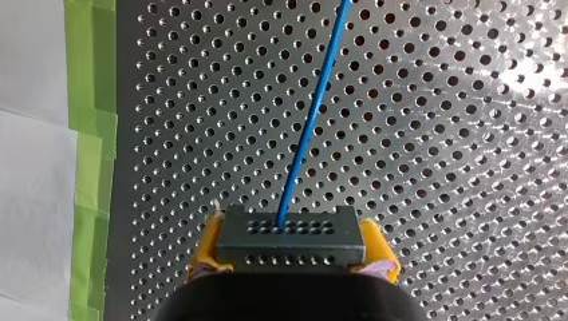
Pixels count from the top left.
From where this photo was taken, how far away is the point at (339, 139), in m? 0.360 m
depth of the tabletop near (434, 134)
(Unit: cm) 34.4 cm
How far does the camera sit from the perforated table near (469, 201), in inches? 14.2 in
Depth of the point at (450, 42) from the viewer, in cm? 32.6 cm
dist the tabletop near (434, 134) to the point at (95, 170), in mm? 327 mm
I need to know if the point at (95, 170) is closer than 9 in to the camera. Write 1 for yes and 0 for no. 0
